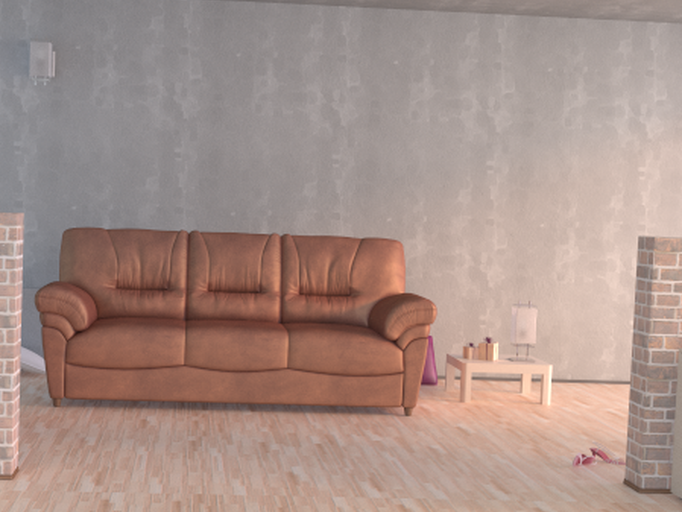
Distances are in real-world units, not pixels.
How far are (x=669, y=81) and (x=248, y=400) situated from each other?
391 cm

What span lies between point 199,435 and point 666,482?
2.23m

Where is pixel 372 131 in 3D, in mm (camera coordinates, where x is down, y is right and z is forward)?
(-832, 211, 9076)

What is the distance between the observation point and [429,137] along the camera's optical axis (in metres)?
9.12

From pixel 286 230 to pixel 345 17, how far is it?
147 cm

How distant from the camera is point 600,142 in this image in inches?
364

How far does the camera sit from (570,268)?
9259 mm

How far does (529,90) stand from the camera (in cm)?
918

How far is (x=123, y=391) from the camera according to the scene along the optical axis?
7217 mm

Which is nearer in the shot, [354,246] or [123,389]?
[123,389]

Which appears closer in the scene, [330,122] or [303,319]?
[303,319]

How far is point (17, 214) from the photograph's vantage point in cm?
525

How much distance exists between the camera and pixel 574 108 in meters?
9.23

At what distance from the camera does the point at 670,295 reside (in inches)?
219

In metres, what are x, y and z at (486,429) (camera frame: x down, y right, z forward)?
(0.91, 0.77, 7.08)

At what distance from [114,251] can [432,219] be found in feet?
7.59

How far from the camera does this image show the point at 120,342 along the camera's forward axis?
23.6 ft

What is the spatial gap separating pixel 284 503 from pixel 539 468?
4.78 feet

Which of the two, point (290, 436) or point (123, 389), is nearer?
point (290, 436)

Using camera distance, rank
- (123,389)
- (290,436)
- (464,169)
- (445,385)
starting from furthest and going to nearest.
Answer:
(464,169)
(445,385)
(123,389)
(290,436)

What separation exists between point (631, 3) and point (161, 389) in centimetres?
382

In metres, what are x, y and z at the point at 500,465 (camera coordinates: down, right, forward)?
(0.94, 0.72, 6.06)

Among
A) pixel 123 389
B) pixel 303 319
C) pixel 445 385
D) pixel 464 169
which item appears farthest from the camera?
pixel 464 169
